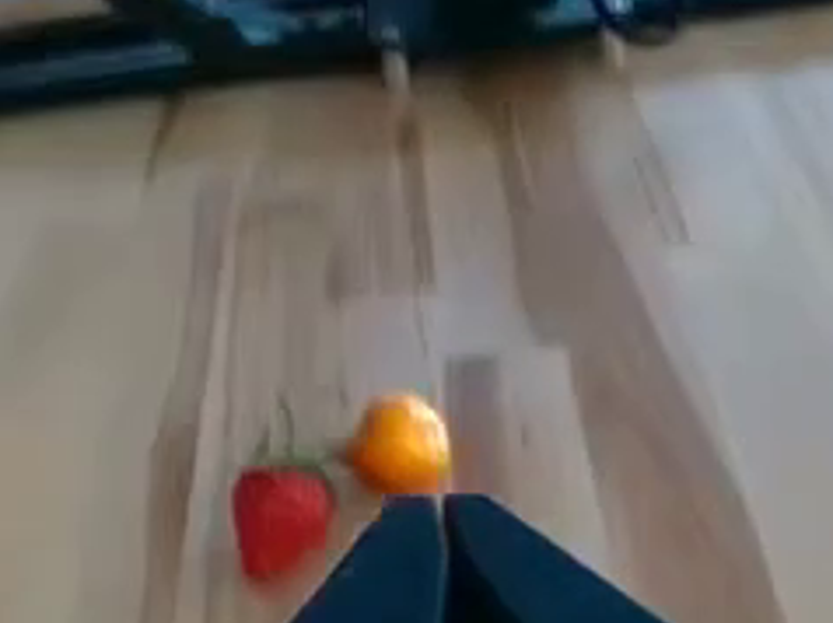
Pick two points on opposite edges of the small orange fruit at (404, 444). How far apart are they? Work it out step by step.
Physical size ≈ 3.1 cm
Endpoints: (351, 444), (449, 444)
Size in the image = 449 - 351 = 98 px
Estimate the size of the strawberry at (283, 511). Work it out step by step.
Physical size ≈ 3.0 cm
Endpoints: (283, 467), (283, 568)
Size in the image = 568 - 467 = 101 px
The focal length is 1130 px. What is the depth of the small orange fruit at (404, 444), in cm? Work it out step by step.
Depth = focal length · physical size / size in the image = 1130 · 3.1 / 98 = 35.7 cm
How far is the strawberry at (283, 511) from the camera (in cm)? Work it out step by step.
Depth = focal length · physical size / size in the image = 1130 · 3.0 / 101 = 33.6 cm
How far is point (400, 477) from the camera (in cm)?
35.4
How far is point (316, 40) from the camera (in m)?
0.57
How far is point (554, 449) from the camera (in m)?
0.37
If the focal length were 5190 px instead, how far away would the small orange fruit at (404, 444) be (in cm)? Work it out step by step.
Depth = focal length · physical size / size in the image = 5190 · 3.1 / 98 = 164.2 cm
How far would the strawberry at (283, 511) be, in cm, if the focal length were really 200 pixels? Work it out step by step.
Depth = focal length · physical size / size in the image = 200 · 3.0 / 101 = 5.9 cm
